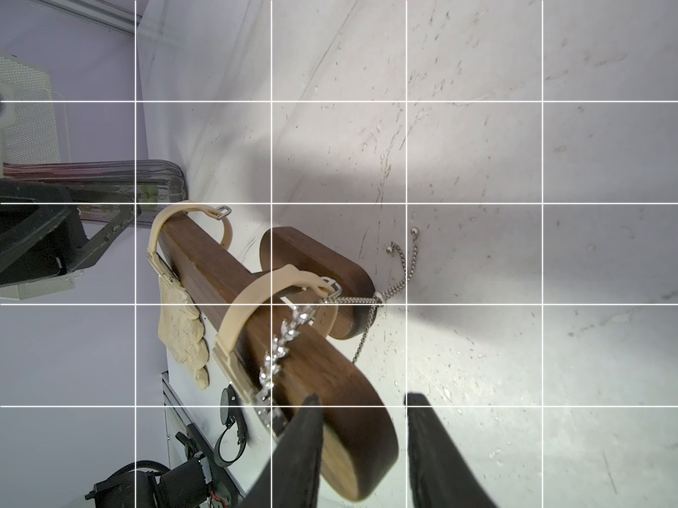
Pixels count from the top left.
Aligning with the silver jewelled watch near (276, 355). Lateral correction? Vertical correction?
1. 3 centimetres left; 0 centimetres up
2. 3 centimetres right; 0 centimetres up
1

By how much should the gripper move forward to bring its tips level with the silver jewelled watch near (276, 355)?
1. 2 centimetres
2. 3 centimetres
1

